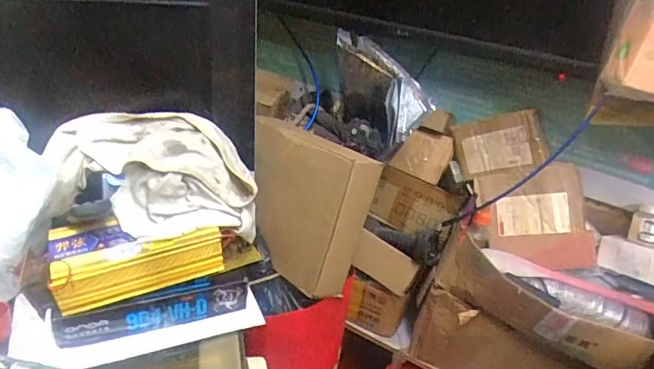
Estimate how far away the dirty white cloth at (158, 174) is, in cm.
70.4
